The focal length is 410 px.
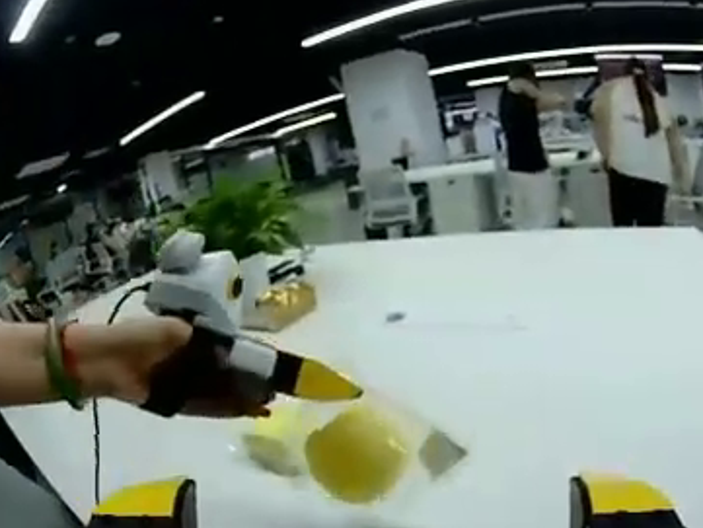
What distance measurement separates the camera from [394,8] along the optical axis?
11.975 feet

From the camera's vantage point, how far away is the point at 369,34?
4.825 meters

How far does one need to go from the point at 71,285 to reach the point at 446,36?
6.019 m

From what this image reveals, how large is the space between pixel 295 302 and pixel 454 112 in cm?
542.7

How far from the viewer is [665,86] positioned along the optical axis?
239.7 centimetres

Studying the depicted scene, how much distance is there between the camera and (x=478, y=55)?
5.100 m

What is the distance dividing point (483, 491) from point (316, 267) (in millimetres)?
988

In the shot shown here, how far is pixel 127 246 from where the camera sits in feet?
15.679

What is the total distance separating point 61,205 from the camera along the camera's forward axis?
467.6 cm

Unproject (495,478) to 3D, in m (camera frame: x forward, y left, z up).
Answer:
(0.336, -0.135, -0.202)

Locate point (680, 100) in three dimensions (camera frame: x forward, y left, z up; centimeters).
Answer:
(358.4, -396.7, 217.6)

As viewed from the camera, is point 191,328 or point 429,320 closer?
point 191,328

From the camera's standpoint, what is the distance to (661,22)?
12.677ft

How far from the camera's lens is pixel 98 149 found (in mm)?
4863

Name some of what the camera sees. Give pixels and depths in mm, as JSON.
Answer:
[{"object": "white table", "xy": [670, 349], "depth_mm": 430}, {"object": "bagged yellow block", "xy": [359, 454], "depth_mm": 265}]

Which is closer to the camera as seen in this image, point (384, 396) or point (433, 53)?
point (384, 396)

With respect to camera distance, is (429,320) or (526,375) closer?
(526,375)

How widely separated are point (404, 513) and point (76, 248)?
5.710m
